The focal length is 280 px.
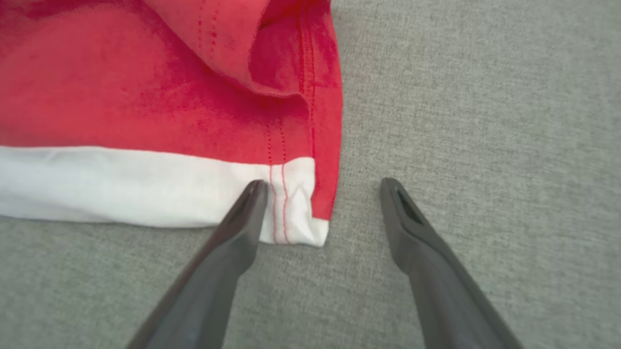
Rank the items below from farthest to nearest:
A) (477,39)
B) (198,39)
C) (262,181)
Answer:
(477,39) > (262,181) > (198,39)

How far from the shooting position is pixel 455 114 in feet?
0.370

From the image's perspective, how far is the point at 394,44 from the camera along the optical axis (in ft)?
0.427

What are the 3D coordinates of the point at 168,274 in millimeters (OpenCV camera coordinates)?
(-49, 35, 99)

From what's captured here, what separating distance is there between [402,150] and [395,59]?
0.154 ft

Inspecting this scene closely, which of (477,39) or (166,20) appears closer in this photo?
(166,20)

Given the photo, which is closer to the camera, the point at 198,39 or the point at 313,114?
the point at 198,39

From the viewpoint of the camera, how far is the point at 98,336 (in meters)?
0.095

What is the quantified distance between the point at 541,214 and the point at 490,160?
0.079ft

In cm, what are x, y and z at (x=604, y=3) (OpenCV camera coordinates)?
(16.0, -9.3, 14.1)

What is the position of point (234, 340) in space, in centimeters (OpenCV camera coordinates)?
(-2.4, 5.2, 9.1)

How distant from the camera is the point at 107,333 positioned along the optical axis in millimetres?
95

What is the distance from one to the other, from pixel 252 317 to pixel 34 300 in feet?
0.270

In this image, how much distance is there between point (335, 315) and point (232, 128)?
0.075m

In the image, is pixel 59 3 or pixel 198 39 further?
pixel 59 3

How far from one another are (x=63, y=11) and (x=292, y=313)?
0.146m

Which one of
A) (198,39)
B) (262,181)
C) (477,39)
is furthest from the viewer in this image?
(477,39)

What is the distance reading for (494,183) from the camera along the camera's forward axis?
0.332ft

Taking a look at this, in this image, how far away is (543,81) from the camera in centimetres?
11.8

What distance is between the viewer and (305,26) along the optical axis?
0.127 metres

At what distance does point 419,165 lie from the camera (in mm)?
105

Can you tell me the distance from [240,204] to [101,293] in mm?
60

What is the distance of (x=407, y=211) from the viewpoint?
0.295ft
